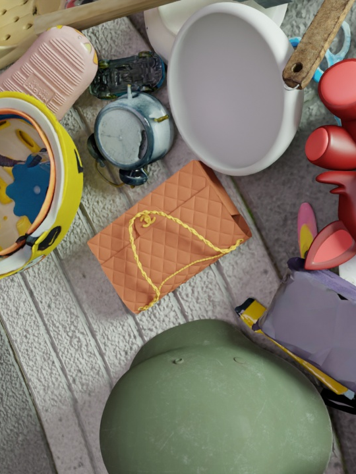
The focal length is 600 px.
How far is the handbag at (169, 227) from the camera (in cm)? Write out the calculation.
Edges: (108, 280), (229, 196)
Real size parallel to the image plane ≈ 17.4 cm
Apparent size = √((229 − 108)² + (280 − 196)²) = 147 px
Distance = focal length × real size / apparent size = 600 × 17.4 / 147 = 71.0 cm
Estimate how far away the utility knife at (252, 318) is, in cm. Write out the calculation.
Edges: (245, 300), (349, 399)
Real size parallel to the image plane ≈ 15.6 cm
Apparent size = √((349 − 245)² + (399 − 300)²) = 144 px
Distance = focal length × real size / apparent size = 600 × 15.6 / 144 = 65.0 cm
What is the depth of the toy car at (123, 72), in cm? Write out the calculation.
Edges: (89, 86), (165, 73)
Real size parallel to the image plane ≈ 9.6 cm
Apparent size = √((165 − 89)² + (86 − 73)²) = 77 px
Distance = focal length × real size / apparent size = 600 × 9.6 / 77 = 74.8 cm
